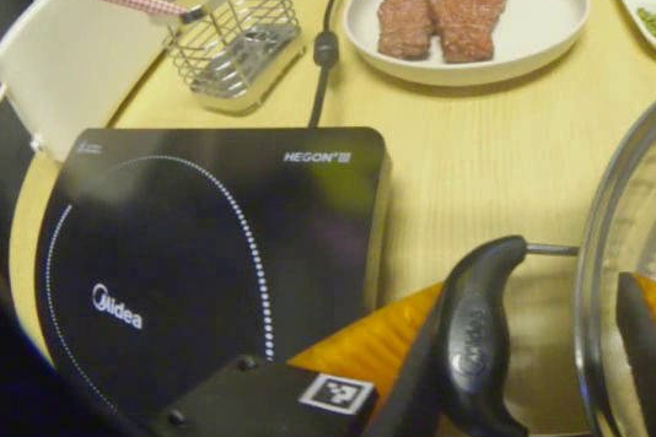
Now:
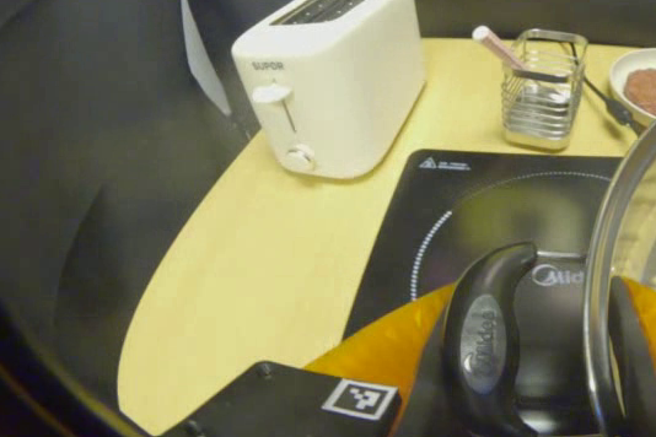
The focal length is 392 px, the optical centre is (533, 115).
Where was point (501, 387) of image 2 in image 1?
on the gripper
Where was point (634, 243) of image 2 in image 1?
moved
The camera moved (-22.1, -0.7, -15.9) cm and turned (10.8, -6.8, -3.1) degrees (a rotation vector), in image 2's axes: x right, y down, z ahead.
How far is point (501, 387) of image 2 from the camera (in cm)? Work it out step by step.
In image 1: it moves with the camera, so can't triangulate
Depth ~ 7.6 cm
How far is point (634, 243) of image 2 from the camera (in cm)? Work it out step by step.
In image 1: it moved, so can't triangulate
Depth ~ 16.8 cm
